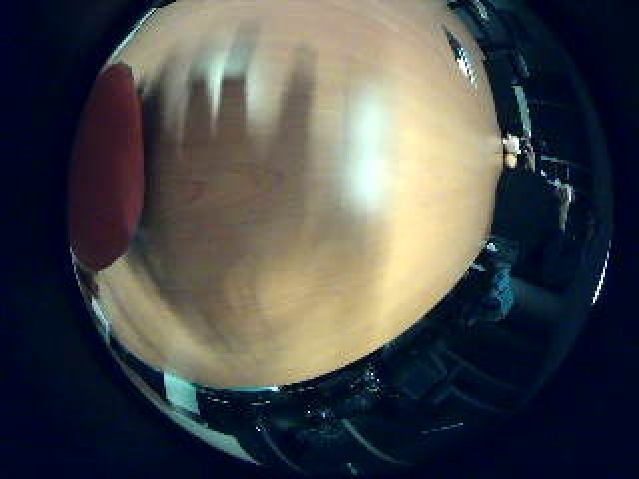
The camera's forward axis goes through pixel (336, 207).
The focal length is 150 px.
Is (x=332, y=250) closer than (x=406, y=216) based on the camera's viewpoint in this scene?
Yes

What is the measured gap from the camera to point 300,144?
0.099 meters

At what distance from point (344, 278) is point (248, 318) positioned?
10.2 cm

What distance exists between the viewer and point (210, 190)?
0.078 m

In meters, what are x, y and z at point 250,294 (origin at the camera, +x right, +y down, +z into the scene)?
(-0.072, 0.075, 0.102)

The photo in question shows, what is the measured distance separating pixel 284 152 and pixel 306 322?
16.6 cm

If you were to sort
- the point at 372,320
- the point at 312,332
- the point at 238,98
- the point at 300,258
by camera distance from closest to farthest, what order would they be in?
the point at 238,98 < the point at 300,258 < the point at 312,332 < the point at 372,320

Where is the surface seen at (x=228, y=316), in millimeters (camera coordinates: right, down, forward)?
(-98, 101, 94)

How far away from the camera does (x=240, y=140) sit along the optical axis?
0.265ft

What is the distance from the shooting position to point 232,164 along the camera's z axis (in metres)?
0.082

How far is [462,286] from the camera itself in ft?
4.068

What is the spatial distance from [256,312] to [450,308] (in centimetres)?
190.5

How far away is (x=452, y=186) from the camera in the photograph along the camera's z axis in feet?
0.690

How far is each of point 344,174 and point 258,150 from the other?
6.6 centimetres

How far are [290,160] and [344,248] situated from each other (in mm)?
87

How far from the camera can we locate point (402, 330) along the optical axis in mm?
255

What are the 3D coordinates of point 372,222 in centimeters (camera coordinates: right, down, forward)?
(3.4, 1.7, 14.2)

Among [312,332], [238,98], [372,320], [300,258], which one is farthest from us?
[372,320]

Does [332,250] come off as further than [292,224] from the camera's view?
Yes

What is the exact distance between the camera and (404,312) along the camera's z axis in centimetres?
22.9

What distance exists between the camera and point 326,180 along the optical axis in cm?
11.3

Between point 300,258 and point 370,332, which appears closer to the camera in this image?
point 300,258

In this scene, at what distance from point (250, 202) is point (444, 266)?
1.191 ft
